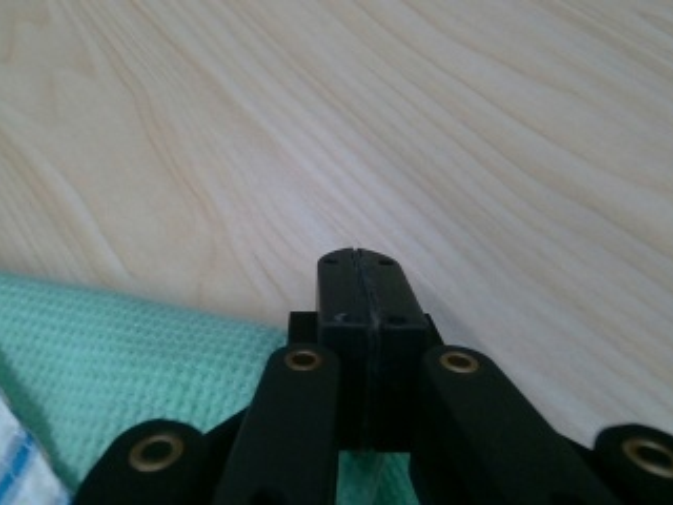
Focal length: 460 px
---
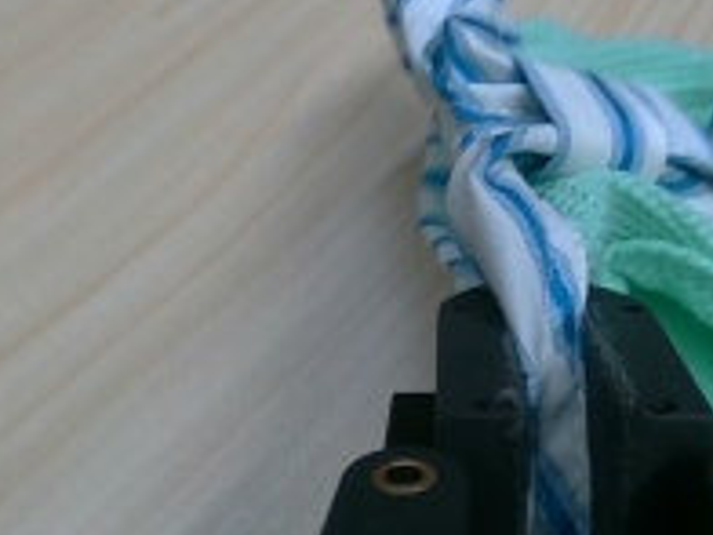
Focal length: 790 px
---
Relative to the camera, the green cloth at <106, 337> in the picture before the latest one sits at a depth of 9 cm.
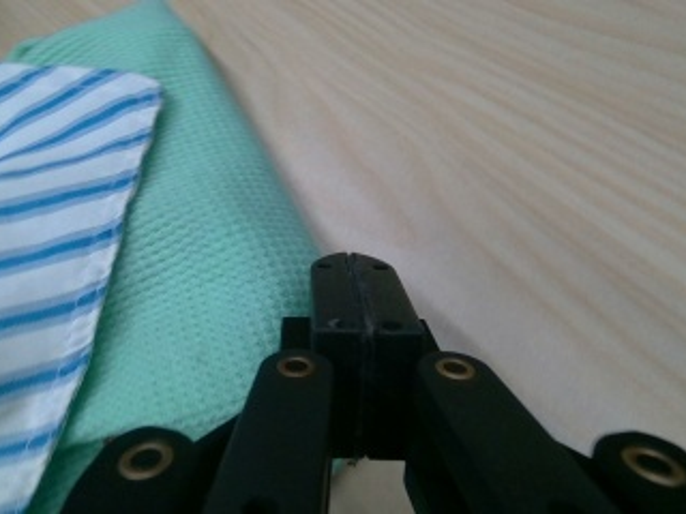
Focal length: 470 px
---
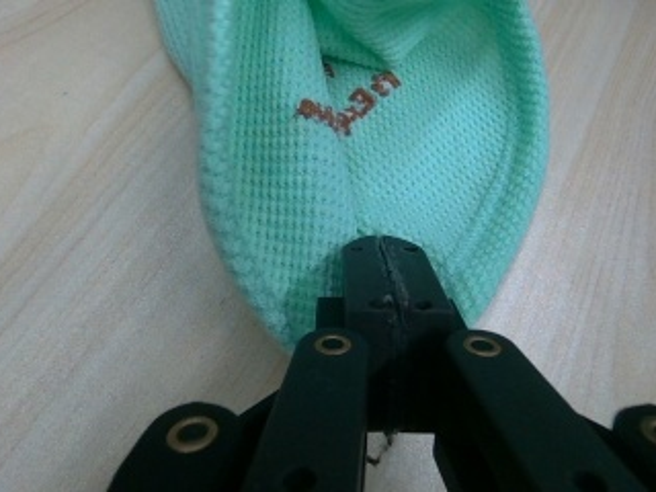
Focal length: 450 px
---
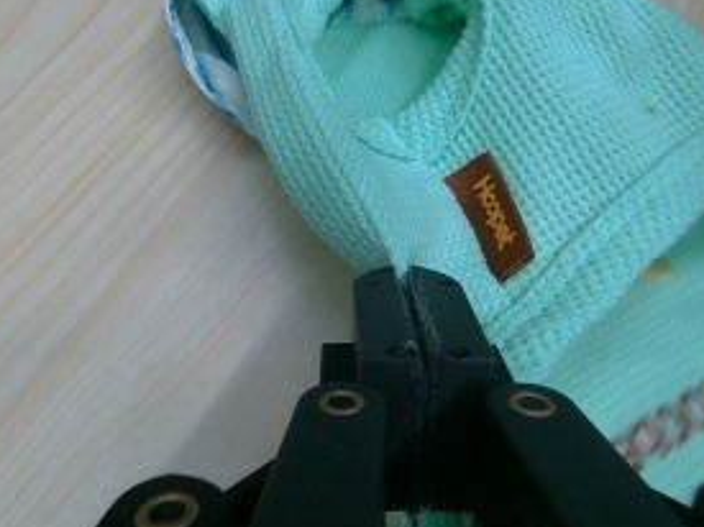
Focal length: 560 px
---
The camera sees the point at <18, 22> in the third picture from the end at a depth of 19 cm.
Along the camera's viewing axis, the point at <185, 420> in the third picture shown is 9 cm out.
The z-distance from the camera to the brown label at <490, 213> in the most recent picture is 12 cm.
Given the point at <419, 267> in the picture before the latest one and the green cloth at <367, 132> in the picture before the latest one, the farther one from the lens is the green cloth at <367, 132> in the picture before the latest one.
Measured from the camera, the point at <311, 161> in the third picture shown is 15 cm away.
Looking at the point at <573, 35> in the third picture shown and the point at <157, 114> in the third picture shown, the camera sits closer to the point at <157, 114> in the third picture shown.
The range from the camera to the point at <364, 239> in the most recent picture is 11 cm.
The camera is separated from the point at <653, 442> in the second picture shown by 7 cm.
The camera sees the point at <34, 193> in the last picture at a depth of 15 cm.
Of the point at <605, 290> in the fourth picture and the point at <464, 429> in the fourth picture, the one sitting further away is the point at <605, 290> in the fourth picture.
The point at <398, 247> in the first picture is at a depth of 13 cm.
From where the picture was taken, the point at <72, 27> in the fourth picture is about 13 cm away.
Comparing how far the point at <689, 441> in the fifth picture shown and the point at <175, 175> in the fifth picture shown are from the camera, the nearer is the point at <689, 441> in the fifth picture shown.
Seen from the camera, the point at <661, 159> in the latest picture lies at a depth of 11 cm.
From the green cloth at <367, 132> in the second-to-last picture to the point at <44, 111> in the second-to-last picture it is 9 cm.
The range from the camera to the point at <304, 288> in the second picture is 18 cm.
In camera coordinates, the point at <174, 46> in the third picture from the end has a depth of 17 cm.
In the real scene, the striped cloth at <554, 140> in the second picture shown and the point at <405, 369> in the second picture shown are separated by 6 cm, point to point.
